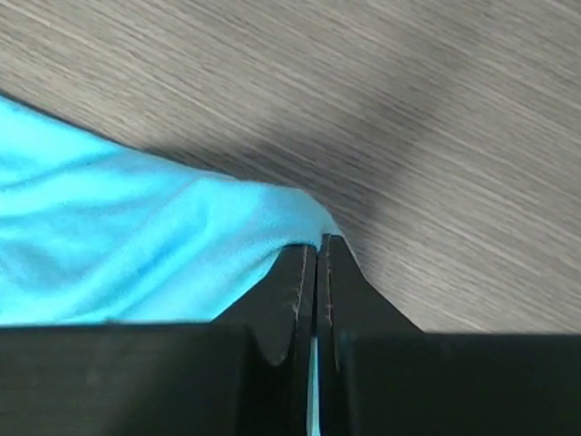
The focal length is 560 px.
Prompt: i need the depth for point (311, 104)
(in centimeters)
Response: About 22.1 centimeters.

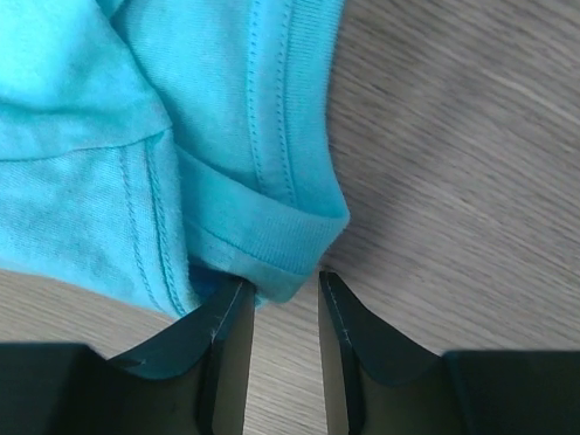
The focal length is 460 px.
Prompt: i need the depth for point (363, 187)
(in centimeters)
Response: About 13.9 centimeters.

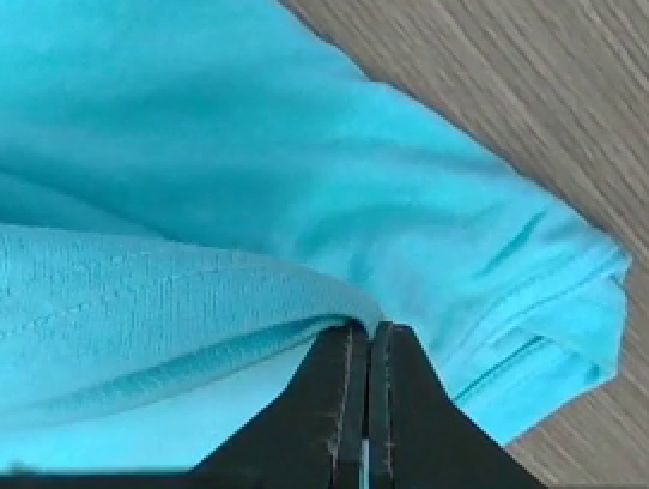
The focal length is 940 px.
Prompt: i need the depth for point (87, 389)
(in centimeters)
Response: About 18.3 centimeters.

